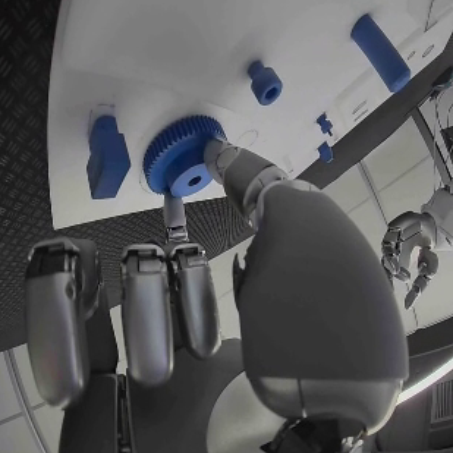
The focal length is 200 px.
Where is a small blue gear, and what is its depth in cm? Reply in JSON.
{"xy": [173, 161], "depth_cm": 12.3}
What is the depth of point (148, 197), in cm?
16.7
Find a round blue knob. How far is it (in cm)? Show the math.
Position in the image: (266, 87)
Endpoints: (251, 63), (274, 98)
Apparent span = √((274 − 251)² + (98 − 63)²) = 42 px
Actual span ≈ 1.8 cm
Depth = focal length × actual span ÷ apparent span = 200 × 1.8 ÷ 42 = 8.6 cm
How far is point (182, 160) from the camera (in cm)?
12.1
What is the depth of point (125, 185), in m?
0.135
